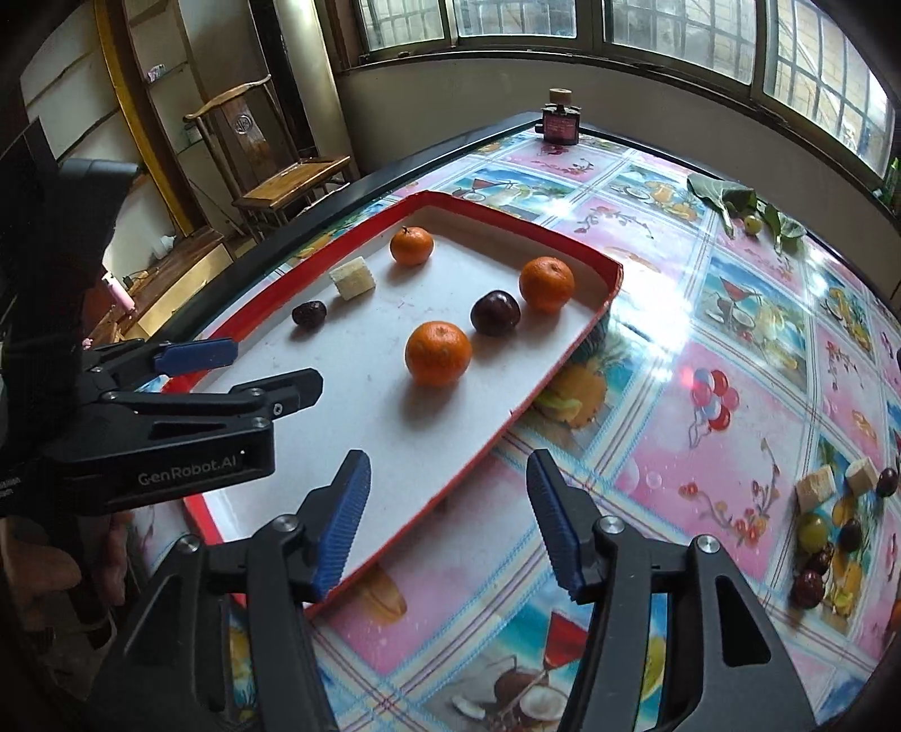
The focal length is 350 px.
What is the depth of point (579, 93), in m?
0.87
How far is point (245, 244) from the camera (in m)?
1.59
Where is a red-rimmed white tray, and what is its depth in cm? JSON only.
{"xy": [569, 349], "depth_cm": 17.5}
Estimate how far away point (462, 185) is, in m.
0.36
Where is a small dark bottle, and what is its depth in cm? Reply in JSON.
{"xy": [561, 121], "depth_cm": 39.9}
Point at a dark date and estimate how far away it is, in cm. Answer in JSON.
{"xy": [308, 313], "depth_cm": 24.2}
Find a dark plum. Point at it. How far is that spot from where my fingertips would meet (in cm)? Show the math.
Where the fingertips would meet: at (449, 466), depth: about 12.9 cm
Dark plum: at (494, 313), depth: about 20.5 cm
Forward = object depth - fingertip depth = 20.5 - 12.9 = 7.6 cm
Right of the fingertips: about 2.8 cm
Down from the fingertips: about -7.1 cm
Distance = sqrt(forward^2 + right^2 + down^2) = sqrt(7.6^2 + 2.8^2 + (-7.1)^2) = 10.8 cm
